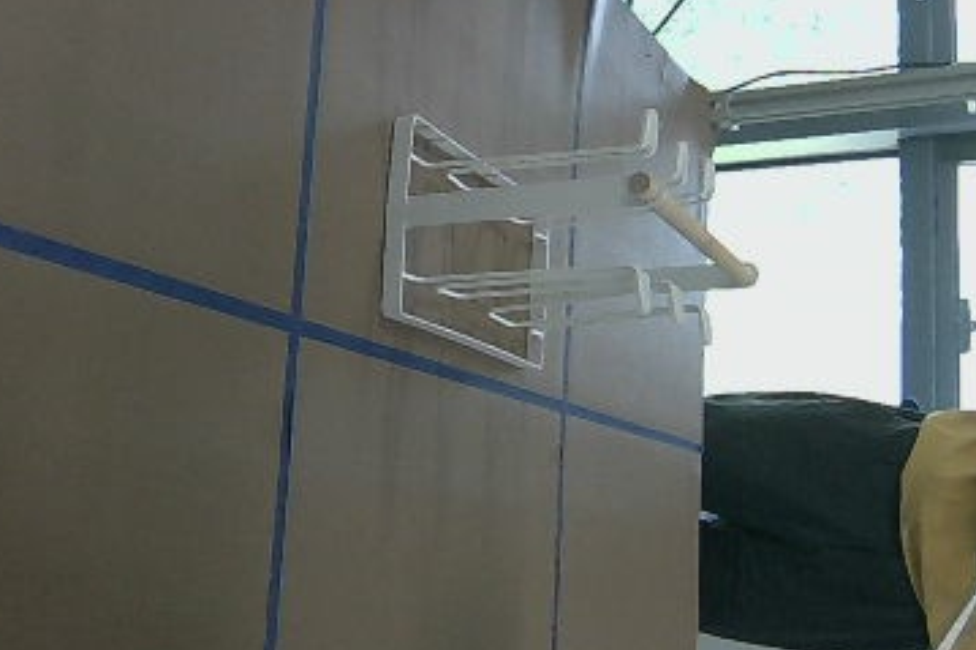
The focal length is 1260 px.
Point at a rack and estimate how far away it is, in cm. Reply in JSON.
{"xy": [507, 292], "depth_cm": 85.6}
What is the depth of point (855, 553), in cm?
158.1
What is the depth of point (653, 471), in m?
1.25
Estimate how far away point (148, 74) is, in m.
0.61
